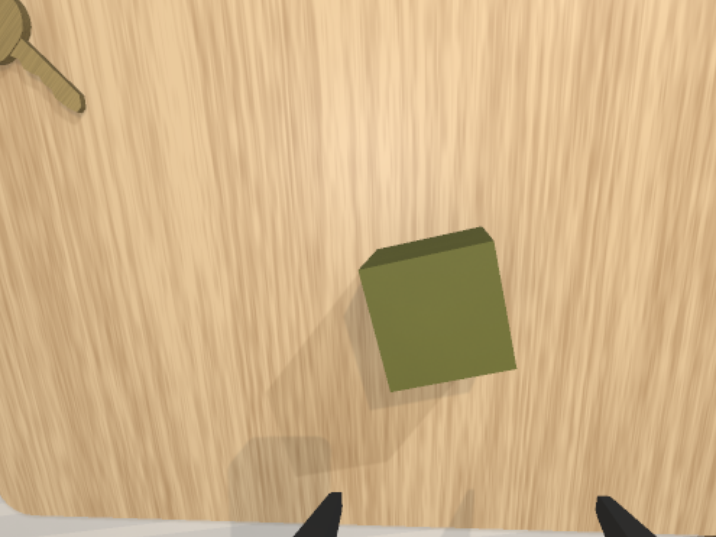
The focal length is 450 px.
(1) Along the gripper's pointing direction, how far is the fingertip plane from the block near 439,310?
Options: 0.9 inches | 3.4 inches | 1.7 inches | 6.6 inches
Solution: 1.7 inches
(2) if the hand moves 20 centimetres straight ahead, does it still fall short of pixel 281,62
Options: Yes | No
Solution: No
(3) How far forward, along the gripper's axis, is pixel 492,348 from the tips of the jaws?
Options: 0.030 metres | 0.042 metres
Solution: 0.042 metres
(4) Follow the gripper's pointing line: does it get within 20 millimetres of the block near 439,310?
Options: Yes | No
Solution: No
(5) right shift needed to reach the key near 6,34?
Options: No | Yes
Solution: No
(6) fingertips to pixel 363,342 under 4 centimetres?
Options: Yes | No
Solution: No
